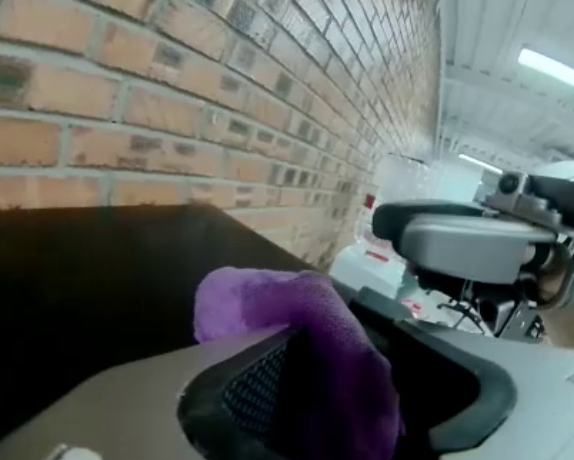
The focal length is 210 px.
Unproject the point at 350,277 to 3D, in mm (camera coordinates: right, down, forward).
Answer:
(262, 207, 877)

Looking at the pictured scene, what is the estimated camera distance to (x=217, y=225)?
1.079 feet

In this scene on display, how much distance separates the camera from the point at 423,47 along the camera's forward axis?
0.830 meters

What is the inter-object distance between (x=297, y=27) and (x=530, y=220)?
19.14 inches

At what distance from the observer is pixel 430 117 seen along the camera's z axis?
1.867m

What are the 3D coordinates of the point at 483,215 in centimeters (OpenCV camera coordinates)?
(15.2, -0.9, 12.5)

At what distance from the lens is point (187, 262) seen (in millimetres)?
228

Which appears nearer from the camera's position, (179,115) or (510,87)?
(179,115)

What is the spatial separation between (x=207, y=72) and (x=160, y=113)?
0.302 ft

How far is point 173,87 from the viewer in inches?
10.10

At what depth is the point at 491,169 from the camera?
306.0cm

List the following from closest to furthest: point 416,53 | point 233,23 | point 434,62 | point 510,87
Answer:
point 233,23, point 416,53, point 434,62, point 510,87

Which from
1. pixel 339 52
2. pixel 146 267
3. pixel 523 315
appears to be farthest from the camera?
pixel 339 52

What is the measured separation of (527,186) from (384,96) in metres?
0.876

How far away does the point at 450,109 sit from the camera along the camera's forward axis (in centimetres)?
264.9

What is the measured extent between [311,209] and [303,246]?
0.503 ft

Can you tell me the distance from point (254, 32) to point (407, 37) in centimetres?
87.4

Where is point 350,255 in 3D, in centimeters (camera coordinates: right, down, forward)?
(26.6, 11.0, 88.9)

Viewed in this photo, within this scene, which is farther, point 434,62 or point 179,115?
point 434,62

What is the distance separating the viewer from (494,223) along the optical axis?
0.275 feet

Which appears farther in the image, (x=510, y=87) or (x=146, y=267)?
(x=510, y=87)

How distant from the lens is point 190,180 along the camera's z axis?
0.354 metres

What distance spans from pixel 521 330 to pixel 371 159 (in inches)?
38.92
